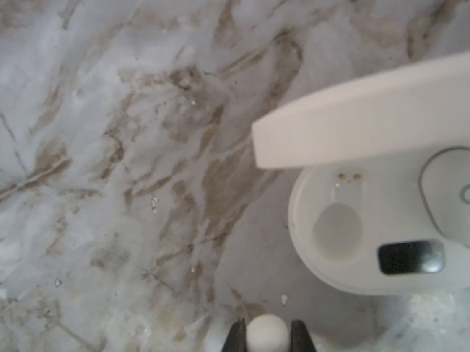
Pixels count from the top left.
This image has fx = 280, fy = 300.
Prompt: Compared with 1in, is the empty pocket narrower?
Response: Yes.

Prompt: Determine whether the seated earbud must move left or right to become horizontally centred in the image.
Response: left

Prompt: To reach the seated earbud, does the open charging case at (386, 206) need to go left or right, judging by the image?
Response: right

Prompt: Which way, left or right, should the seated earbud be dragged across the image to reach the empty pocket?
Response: left

